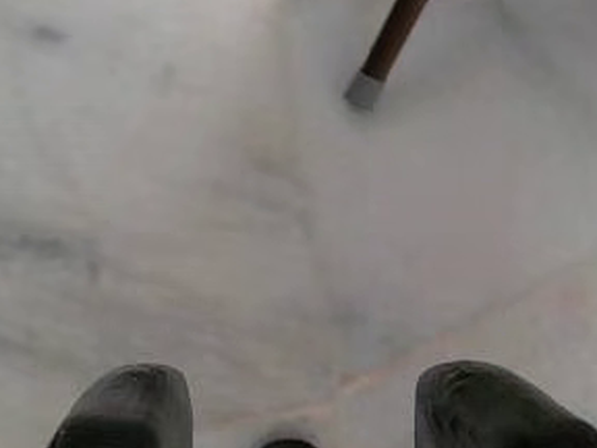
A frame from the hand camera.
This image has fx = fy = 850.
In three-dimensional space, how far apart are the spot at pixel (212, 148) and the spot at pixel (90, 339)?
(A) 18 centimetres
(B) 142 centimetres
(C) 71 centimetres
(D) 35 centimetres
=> (A)
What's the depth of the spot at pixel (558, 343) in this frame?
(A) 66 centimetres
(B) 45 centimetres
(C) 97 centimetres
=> (A)
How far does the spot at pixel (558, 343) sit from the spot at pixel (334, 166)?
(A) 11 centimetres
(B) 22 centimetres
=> (B)
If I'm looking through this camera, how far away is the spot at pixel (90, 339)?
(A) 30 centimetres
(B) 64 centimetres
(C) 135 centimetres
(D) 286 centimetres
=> (B)
